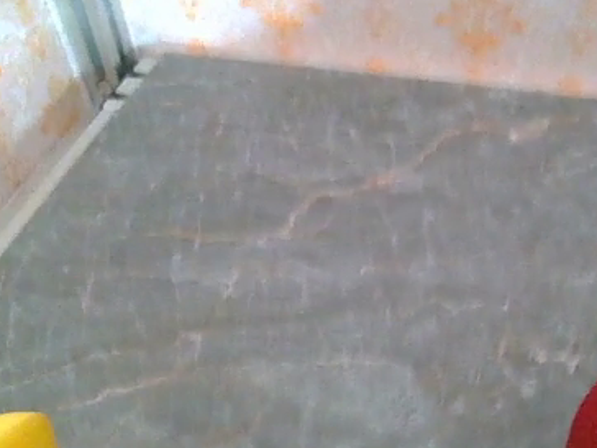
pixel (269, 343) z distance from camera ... 12.1 inches
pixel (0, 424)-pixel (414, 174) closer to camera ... Pixel (0, 424)
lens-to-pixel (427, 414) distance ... 10.8 inches
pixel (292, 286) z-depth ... 13.0 inches
